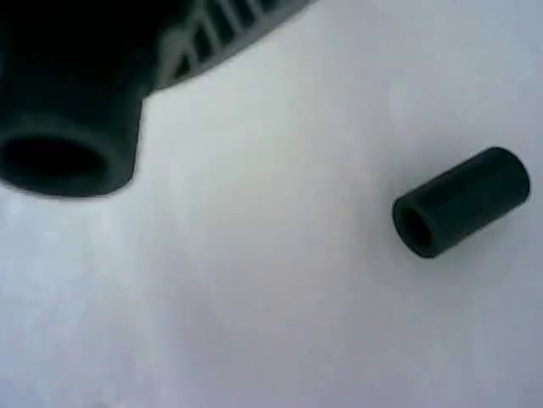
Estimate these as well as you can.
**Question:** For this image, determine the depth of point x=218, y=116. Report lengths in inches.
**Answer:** 8.5 in

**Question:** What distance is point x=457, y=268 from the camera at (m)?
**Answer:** 0.211 m

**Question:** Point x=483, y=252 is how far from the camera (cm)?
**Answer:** 20.8 cm

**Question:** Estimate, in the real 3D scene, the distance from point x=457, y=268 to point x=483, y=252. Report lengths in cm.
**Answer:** 1.6 cm

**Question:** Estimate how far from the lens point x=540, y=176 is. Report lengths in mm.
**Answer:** 197 mm

